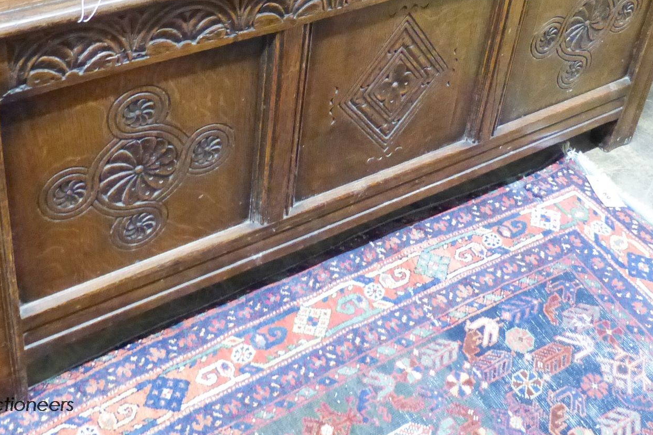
Does the carved front panel at <128, 165> lie beyond 4 m of the camera? Return a boolean. False
Give me the depth of the oak coffer. In m, please. Roughly is fine. Roughly 1.5 m.
Guess how far pixel <416, 321> is from the lens. In m, please. Roughly is fine. Roughly 1.7 m.
Which is further off, pixel <387, 171> or pixel <128, 46>? Pixel <387, 171>.
How far into the scene is pixel <180, 159>, counting from the camera? In m, please. Roughly is fine. Roughly 1.5 m.
